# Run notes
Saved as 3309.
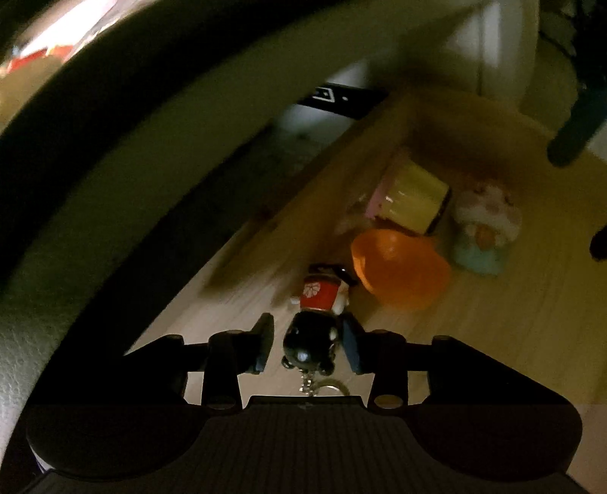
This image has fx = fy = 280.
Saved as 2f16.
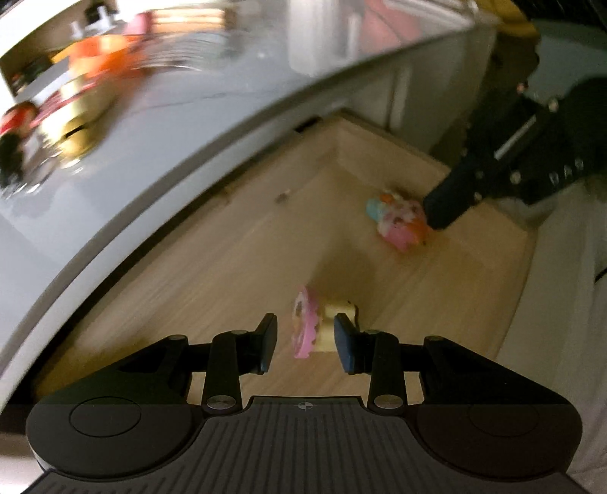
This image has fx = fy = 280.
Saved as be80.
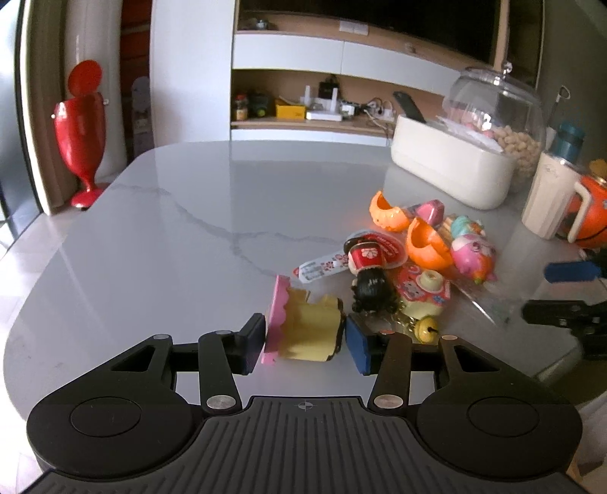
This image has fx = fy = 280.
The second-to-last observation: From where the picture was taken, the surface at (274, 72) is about 12.9 cm away.
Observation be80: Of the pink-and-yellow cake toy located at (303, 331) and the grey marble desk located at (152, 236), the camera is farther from the grey marble desk.
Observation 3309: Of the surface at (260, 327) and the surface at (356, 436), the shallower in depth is the surface at (356, 436).
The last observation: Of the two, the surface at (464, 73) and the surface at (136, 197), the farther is the surface at (464, 73).
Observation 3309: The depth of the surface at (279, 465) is 4.0 cm.
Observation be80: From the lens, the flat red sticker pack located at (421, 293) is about 20.1 cm away.
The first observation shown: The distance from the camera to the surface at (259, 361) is 10.1 cm.
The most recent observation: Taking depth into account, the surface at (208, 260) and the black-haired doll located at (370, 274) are 14.1 cm apart.
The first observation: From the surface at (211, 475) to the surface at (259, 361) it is 6.6 cm.
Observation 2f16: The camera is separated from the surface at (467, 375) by 6.2 cm.
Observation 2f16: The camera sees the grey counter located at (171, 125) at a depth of 10.8 cm.
